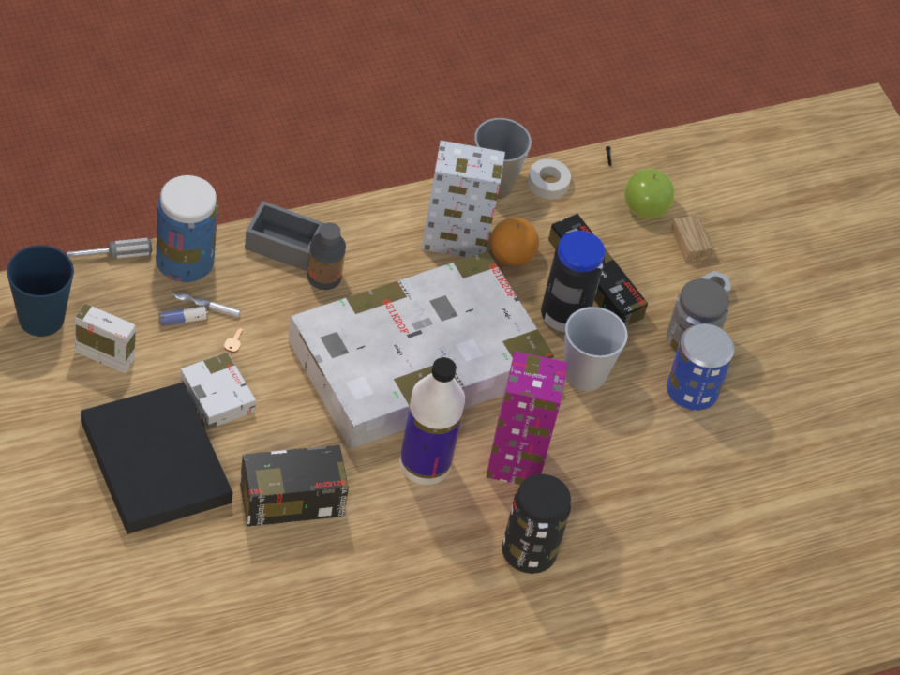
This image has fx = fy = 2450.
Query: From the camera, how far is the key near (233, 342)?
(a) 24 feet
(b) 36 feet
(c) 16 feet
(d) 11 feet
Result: (d)
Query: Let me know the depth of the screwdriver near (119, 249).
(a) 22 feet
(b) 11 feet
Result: (b)
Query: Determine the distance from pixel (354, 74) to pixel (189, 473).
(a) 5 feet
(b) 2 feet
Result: (a)
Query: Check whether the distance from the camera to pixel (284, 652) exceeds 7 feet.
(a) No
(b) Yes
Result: (b)
